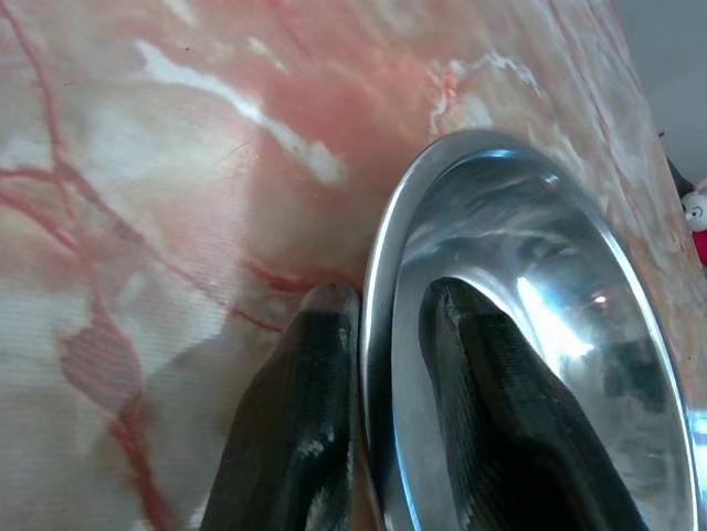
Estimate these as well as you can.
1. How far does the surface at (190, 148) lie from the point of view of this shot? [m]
About 0.12 m.
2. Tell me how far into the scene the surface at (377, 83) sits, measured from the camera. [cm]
Its depth is about 19 cm.
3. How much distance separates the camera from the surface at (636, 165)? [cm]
Roughly 44 cm.
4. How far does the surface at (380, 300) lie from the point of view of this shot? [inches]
4 in or so.
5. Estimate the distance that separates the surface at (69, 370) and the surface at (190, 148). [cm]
About 6 cm.
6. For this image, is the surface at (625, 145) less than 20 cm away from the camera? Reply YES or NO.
NO
